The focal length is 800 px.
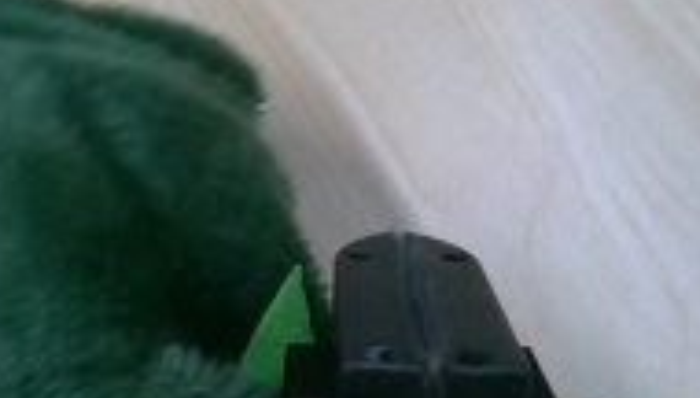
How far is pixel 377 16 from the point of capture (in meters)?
0.183

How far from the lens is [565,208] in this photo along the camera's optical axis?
0.156 m

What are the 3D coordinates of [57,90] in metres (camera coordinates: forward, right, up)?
(0.121, -0.045, 0.016)

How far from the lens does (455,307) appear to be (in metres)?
0.086

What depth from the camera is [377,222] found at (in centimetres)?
16.1

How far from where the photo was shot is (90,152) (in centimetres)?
11.7

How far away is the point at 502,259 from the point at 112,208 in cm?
7.5

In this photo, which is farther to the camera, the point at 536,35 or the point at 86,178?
the point at 536,35

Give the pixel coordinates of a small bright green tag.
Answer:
[281,333]

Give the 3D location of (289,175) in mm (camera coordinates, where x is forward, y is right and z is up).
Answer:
(168, -13, 5)

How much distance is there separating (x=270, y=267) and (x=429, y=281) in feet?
0.129

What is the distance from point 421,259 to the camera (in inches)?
3.91

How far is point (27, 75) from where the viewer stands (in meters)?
0.122

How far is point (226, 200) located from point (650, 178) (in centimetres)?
8.3

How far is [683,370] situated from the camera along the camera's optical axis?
0.140 metres

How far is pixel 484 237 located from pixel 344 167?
1.28 inches
